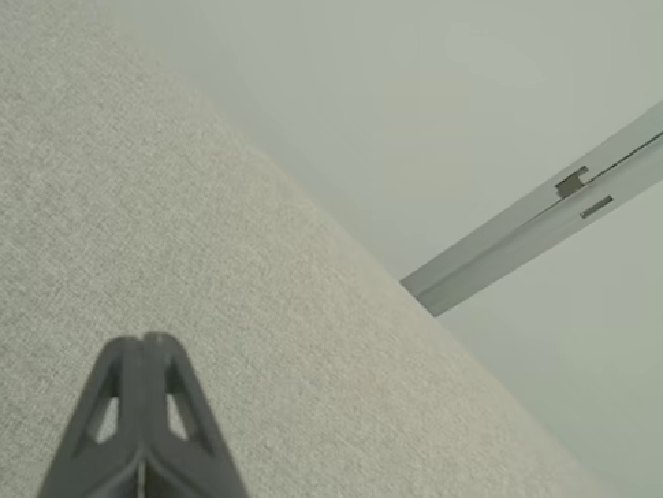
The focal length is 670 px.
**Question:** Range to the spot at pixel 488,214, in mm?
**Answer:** Somewhere near 861 mm.

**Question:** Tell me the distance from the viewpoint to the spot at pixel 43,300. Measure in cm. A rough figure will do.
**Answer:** Around 22 cm.

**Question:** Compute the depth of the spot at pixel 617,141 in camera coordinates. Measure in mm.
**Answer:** Close to 826 mm.

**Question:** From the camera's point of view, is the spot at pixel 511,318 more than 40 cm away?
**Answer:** yes

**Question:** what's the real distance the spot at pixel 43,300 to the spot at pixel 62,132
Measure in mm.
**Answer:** Roughly 107 mm in a straight line.

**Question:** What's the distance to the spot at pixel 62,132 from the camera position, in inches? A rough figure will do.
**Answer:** It's roughly 12 in from the lens.

